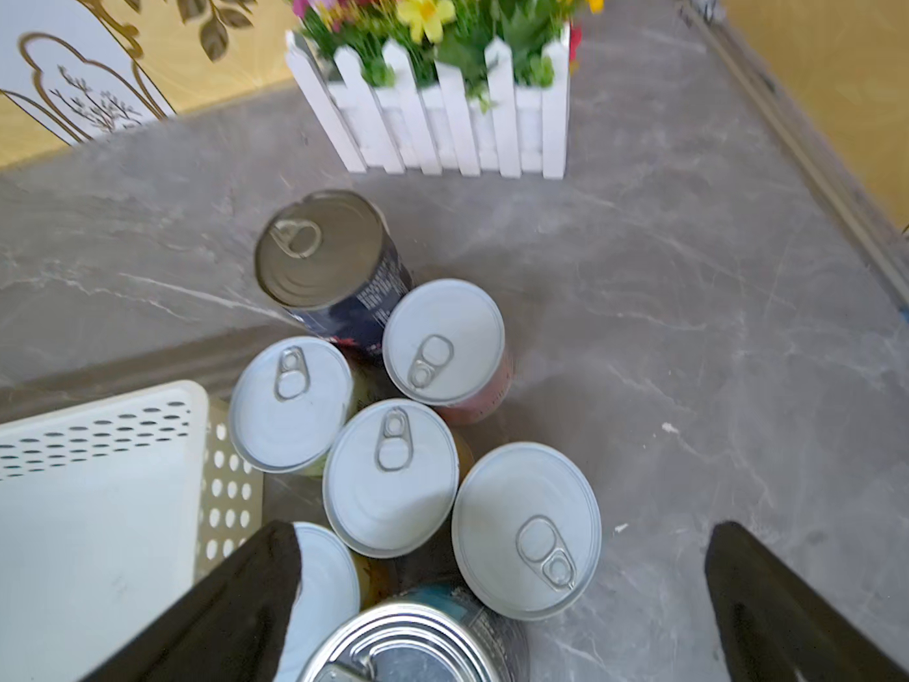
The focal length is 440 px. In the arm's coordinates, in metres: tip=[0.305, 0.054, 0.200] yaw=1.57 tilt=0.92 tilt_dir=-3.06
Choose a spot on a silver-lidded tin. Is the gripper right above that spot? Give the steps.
Silver-lidded tin: at (431, 637)
Spot straight below the gripper: (527, 533)
Offset right in the image ≈ -0.035 m
Offset up in the image ≈ -0.033 m
Image right, in the arm's axes = (cos(yaw), sin(yaw)) = (cos(1.57), sin(1.57)) = (0.001, 1.000)
Image up, in the arm's axes = (-sin(yaw), cos(yaw)) = (-1.000, 0.001)
Move = offset right · image right + offset up · image up = -0.035 · (0.001, 1.000) + (-0.033) · (-1.000, 0.001) = (0.033, -0.035) m
New position = tip + move = (0.305, 0.054) + (0.033, -0.035) = (0.338, 0.019) m
Distance to move = √(0.033² + (-0.035)²) = 0.048 m
Lined up (within 0.02 m)? 0.048 ≥ 0.02, so no
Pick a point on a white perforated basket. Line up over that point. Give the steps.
White perforated basket: at (71, 501)
Spot straight below the gripper: (527, 533)
Offset right in the image ≈ -0.320 m
Offset up in the image ≈ 0.015 m
Image right, in the arm's axes = (cos(yaw), sin(yaw)) = (cos(1.57), sin(1.57)) = (0.001, 1.000)
Image up, in the arm's axes = (-sin(yaw), cos(yaw)) = (-1.000, 0.001)
Move = offset right · image right + offset up · image up = -0.320 · (0.001, 1.000) + 0.015 · (-1.000, 0.001) = (-0.015, -0.320) m
New position = tip + move = (0.305, 0.054) + (-0.015, -0.320) = (0.290, -0.266) m
Distance to move = √((-0.015)² + (-0.320)²) = 0.320 m
Lined up already (within 0.02 m)? 0.320 ≥ 0.02, so no
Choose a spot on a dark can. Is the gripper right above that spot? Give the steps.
Dark can: at (331, 271)
Spot straight below the gripper: (527, 533)
Offset right in the image ≈ -0.101 m
Offset up in the image ≈ 0.119 m
Image right, in the arm's axes = (cos(yaw), sin(yaw)) = (cos(1.57), sin(1.57)) = (0.001, 1.000)
Image up, in the arm's axes = (-sin(yaw), cos(yaw)) = (-1.000, 0.001)
Move = offset right · image right + offset up · image up = -0.101 · (0.001, 1.000) + 0.119 · (-1.000, 0.001) = (-0.119, -0.101) m
New position = tip + move = (0.305, 0.054) + (-0.119, -0.101) = (0.186, -0.047) m
Distance to move = √((-0.119)² + (-0.101)²) = 0.156 m
Lined up (within 0.02 m)? 0.156 ≥ 0.02, so no
